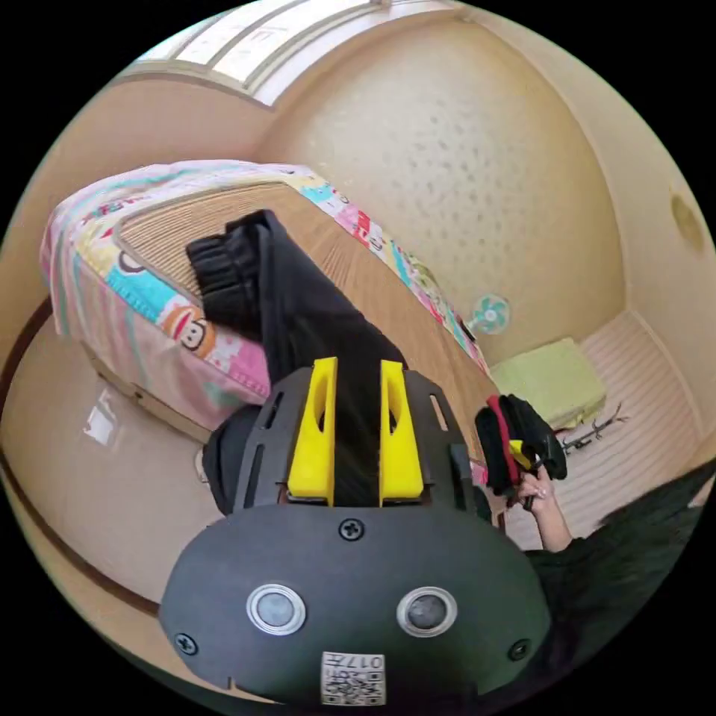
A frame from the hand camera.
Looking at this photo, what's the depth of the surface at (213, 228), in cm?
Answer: 26.4
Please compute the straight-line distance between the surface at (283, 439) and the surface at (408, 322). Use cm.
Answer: 65.1
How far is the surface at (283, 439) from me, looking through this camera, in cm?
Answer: 7.4
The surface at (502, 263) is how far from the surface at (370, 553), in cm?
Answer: 188.2
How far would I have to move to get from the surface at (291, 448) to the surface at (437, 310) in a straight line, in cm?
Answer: 124.3
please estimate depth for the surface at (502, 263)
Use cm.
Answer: 132.4
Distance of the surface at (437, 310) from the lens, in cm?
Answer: 117.0
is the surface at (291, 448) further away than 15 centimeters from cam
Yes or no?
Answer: No
